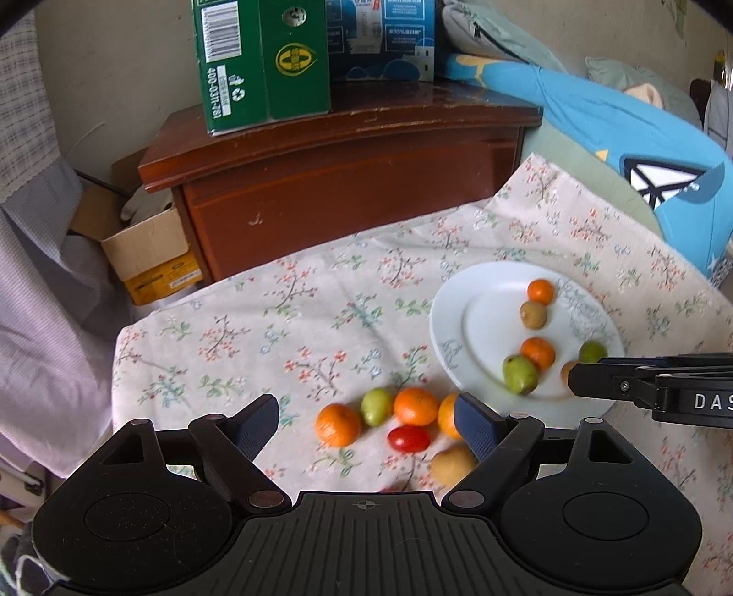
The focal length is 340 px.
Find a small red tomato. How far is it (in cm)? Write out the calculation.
Position in the image: (406, 439)
Edge pixels: (387, 439), (430, 439)
Apparent size = 430 − 387 = 43 px
Physical size ≈ 3.1 cm
Distance from the camera = focal length × physical size / apparent size = 340 × 3.1 / 43 = 24.5 cm
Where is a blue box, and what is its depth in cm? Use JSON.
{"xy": [378, 40], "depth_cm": 41.8}
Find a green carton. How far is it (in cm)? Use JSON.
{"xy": [263, 52], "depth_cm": 21.2}
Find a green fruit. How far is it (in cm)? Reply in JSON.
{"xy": [520, 373], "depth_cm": 24.6}
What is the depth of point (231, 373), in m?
0.287
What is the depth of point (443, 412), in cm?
23.4
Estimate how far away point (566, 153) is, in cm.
36.4
